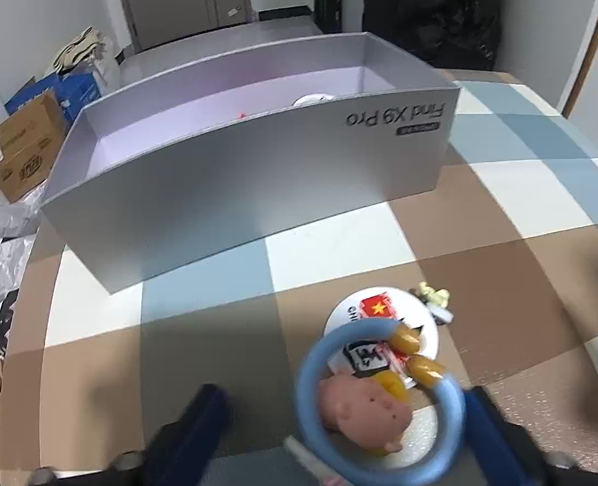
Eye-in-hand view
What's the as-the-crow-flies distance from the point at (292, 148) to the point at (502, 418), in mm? My estimate is 119 millimetres.
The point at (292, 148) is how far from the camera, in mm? About 130 millimetres from the camera.
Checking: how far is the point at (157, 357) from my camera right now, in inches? That's 5.0 inches.
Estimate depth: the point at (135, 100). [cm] 17.4 centimetres, roughly.
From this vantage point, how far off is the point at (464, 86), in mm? Its depth is about 262 millimetres.
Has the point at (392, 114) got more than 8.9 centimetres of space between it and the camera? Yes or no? Yes
